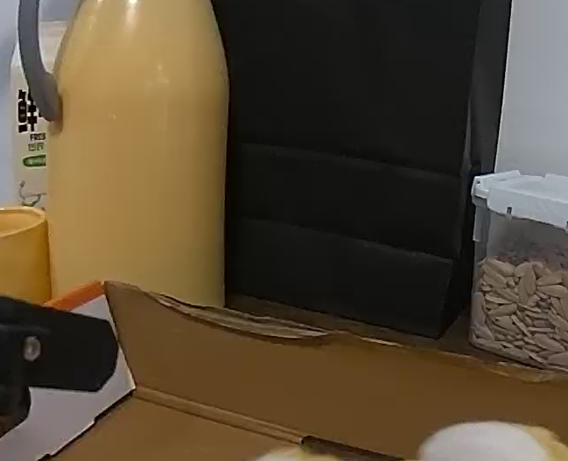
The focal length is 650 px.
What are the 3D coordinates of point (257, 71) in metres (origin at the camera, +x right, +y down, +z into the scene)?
(-0.025, -0.132, 0.533)

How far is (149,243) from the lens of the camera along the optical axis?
0.45 m

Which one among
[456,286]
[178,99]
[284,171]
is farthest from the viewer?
[284,171]

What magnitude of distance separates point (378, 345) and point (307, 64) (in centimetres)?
27.7

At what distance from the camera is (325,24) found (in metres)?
0.49

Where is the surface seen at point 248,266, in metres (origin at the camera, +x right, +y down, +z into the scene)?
(-0.031, 0.030, 0.561)

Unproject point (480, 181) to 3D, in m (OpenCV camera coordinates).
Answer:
(0.138, -0.036, 0.447)

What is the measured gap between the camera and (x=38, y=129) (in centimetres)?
57.0

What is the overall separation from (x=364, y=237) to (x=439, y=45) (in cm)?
15.8

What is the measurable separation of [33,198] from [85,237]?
17.2cm

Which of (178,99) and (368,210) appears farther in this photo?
(368,210)

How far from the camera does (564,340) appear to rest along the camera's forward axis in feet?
1.36

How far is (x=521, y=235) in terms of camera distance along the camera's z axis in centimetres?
42.4

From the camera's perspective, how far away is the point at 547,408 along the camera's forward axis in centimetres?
27.4

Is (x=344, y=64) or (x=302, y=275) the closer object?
(x=344, y=64)

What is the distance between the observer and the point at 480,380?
28.6 centimetres

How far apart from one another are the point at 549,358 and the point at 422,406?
17.1cm

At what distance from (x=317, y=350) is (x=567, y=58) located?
0.35m

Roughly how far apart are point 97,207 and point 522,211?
287 millimetres

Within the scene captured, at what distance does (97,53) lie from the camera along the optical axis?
418 millimetres

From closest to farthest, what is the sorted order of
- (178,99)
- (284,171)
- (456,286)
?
(178,99), (456,286), (284,171)

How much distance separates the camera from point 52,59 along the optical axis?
0.56 meters
